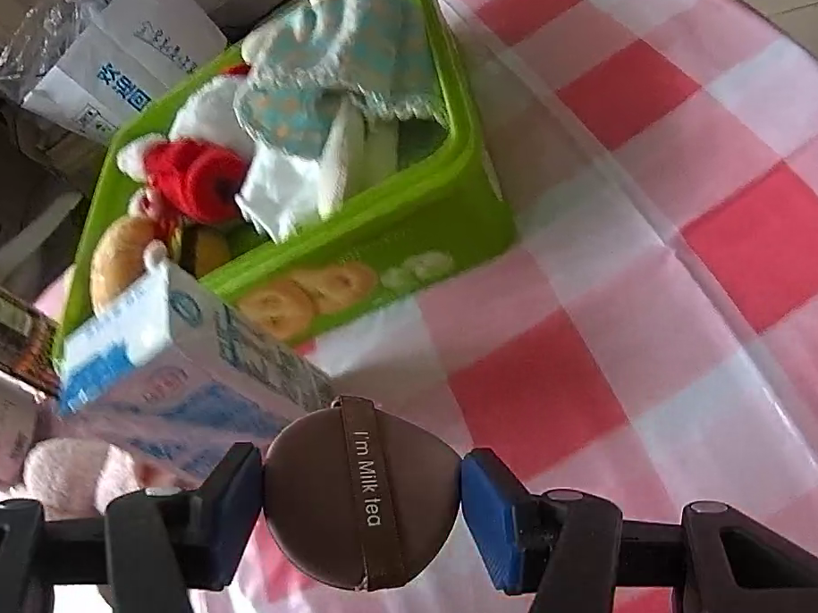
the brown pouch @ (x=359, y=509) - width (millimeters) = 40
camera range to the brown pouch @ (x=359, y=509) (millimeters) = 127
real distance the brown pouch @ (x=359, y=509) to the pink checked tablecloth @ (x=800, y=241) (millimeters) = 189
